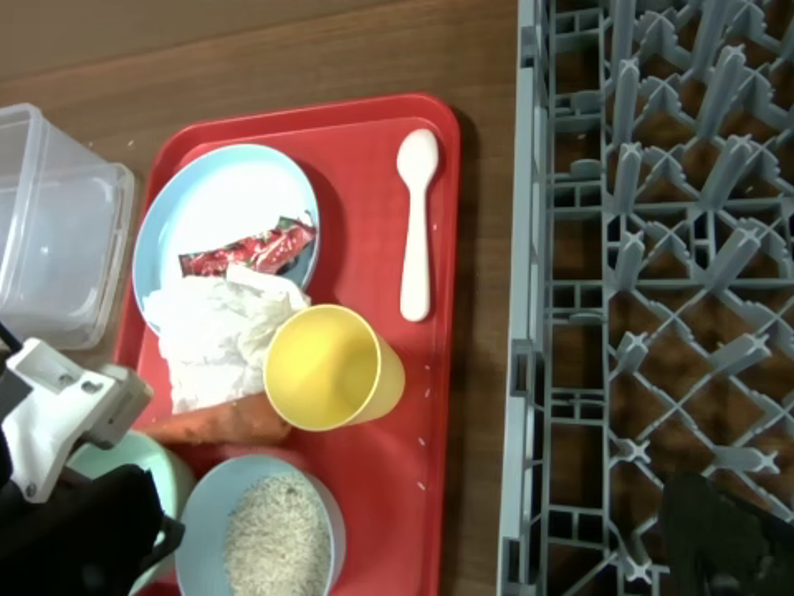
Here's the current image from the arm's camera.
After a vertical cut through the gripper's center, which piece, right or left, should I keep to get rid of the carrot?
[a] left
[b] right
[b] right
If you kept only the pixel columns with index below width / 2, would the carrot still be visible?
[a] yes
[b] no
[a] yes
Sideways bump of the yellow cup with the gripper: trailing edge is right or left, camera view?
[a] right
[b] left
[a] right
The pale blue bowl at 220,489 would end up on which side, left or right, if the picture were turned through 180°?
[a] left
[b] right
[b] right
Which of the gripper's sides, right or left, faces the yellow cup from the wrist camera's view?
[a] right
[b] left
[b] left
